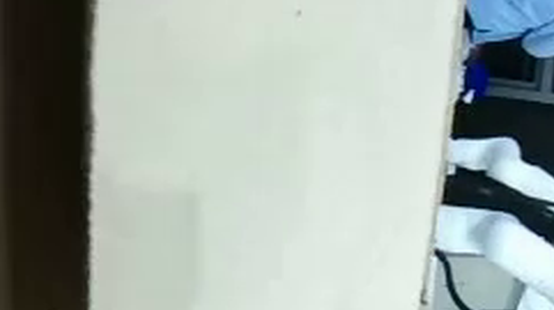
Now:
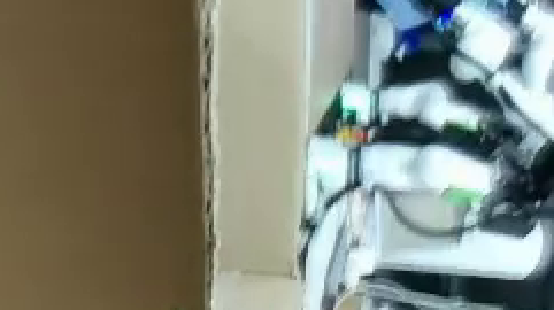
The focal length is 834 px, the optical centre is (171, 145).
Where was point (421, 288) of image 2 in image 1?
out of view
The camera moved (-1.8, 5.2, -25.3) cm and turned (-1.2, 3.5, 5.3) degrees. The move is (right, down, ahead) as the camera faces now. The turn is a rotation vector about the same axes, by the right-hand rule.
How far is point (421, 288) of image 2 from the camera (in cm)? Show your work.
Match in image 1: out of view, so can't triangulate
Estimated depth ≈ 459.9 cm
